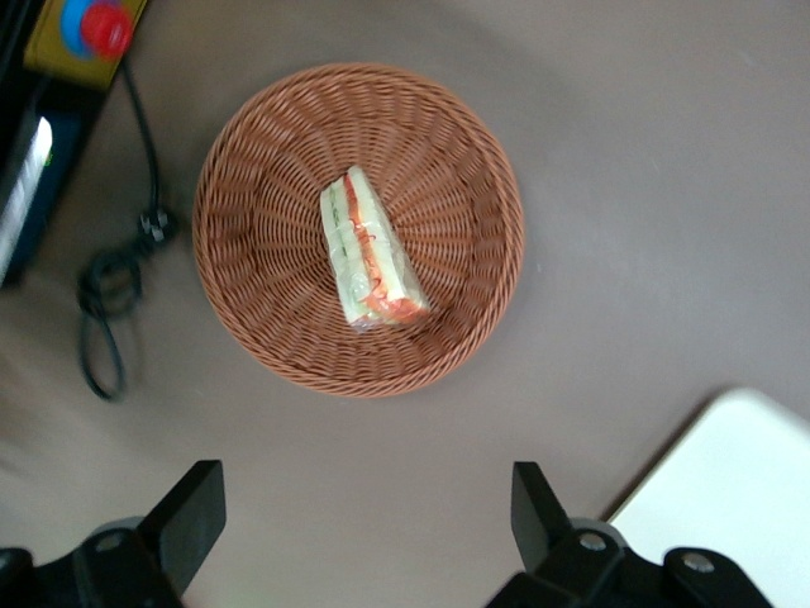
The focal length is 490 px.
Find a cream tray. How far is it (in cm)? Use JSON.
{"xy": [741, 487], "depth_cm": 52.1}
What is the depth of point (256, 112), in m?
0.411
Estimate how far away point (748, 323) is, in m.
0.484
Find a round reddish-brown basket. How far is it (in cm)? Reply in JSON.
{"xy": [255, 318], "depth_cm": 46.9}
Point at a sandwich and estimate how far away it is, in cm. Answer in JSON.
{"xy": [370, 253], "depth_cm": 38.3}
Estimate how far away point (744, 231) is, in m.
0.464
